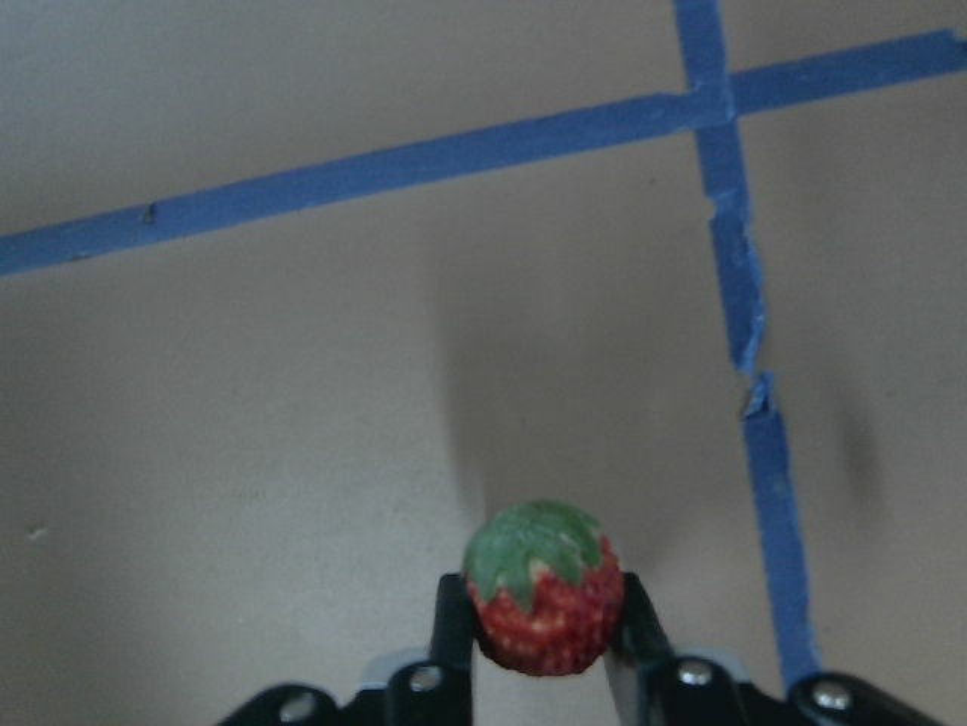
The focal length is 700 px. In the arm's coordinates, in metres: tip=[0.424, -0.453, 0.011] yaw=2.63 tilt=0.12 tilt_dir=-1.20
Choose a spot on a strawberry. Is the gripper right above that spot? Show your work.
Strawberry: at (546, 581)
Spot straight below the gripper: (539, 617)
Gap right in the image ~ 0.002 m
Gap up in the image ~ 0.021 m
Image right, in the arm's axes = (cos(yaw), sin(yaw)) = (cos(2.63), sin(2.63)) = (-0.872, 0.490)
Image up, in the arm's axes = (-sin(yaw), cos(yaw)) = (-0.490, -0.872)
Move = gap right * image right + gap up * image up = 0.002 * (-0.872, 0.490) + 0.021 * (-0.490, -0.872) = (-0.012, -0.017) m
Target = tip + move = (0.424, -0.453) + (-0.012, -0.017) = (0.412, -0.470) m
Distance to move = sqrt((-0.012)**2 + (-0.017)**2) = 0.021 m
Lined up (within 0.02 m)? 0.021 >= 0.02, so no
